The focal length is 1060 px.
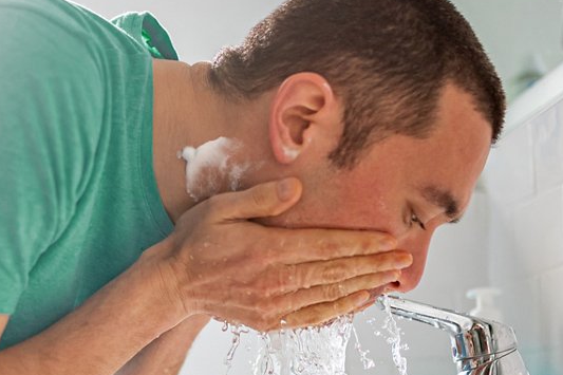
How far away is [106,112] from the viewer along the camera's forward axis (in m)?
0.76

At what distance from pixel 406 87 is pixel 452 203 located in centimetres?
10

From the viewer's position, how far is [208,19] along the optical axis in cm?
190

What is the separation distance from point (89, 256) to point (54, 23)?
22 cm

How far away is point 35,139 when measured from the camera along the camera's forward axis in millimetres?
631

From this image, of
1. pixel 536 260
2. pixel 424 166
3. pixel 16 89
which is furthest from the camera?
pixel 536 260

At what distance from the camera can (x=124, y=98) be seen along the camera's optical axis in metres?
0.78

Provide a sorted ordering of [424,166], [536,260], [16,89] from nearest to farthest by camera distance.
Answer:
[16,89]
[424,166]
[536,260]

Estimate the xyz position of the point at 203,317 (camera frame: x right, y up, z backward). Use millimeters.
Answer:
(-72, -120, -970)

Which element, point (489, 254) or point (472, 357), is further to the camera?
point (489, 254)

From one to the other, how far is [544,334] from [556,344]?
3 cm

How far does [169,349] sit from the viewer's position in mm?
987

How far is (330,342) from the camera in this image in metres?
0.94

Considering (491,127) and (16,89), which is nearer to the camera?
(16,89)

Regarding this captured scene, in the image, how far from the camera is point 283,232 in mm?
800

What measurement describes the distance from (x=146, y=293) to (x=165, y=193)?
0.38 ft

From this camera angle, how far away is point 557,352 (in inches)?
44.1

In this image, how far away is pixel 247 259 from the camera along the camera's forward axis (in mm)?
781

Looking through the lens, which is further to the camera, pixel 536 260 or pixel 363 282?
pixel 536 260

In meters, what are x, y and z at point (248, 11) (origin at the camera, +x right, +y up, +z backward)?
(-0.06, 0.31, -1.91)

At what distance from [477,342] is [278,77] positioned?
0.30m

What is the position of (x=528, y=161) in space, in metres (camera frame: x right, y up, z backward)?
(0.28, 0.03, -1.25)

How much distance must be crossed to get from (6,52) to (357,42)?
287mm
